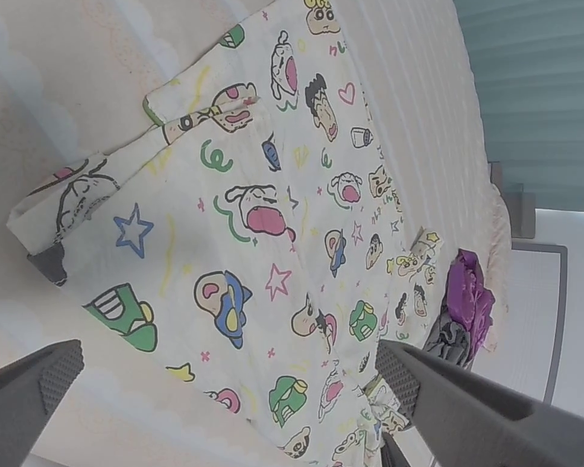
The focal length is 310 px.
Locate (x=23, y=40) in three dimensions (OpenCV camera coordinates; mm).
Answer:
(-120, -87, 92)

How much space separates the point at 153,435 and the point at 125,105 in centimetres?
20.3

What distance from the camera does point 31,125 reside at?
0.103 m

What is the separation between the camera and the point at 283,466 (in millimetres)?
295

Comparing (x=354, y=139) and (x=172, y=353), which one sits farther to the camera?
(x=354, y=139)

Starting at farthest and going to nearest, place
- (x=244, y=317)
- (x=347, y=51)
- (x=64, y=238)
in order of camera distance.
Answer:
(x=347, y=51) > (x=244, y=317) > (x=64, y=238)

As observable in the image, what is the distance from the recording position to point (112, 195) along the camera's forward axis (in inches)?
4.87

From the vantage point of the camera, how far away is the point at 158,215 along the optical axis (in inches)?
5.87

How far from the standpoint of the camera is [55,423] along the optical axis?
0.407 ft

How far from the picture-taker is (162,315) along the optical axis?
157 mm

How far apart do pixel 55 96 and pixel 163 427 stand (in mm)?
205

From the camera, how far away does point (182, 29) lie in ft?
0.524

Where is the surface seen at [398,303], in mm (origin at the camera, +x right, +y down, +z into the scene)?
(163, 108, 477)

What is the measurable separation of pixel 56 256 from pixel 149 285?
52 millimetres

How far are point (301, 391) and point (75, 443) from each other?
0.608 feet

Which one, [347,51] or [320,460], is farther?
[320,460]

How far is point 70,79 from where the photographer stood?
0.114 m

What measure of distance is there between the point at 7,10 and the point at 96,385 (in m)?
0.197

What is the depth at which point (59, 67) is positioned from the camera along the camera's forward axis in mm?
108

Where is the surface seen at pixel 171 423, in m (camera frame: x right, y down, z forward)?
(-0.074, 0.128, 0.181)

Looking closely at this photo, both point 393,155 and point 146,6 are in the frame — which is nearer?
point 146,6

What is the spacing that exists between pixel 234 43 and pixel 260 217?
0.391 feet

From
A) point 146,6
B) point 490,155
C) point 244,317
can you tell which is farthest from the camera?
point 490,155
